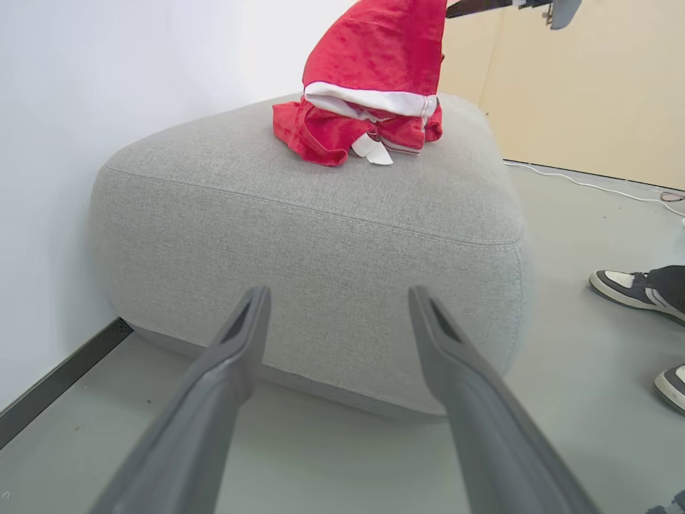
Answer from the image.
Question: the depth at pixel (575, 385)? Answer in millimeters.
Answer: 599 mm.

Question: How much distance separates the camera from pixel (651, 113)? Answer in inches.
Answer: 59.8 in.

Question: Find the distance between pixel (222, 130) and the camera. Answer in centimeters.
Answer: 44.5 cm.

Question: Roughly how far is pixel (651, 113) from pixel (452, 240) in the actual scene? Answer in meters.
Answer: 1.892 m.

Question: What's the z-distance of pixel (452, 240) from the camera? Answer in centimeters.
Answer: 32.1 cm.

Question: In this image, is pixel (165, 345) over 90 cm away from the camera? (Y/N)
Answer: N.

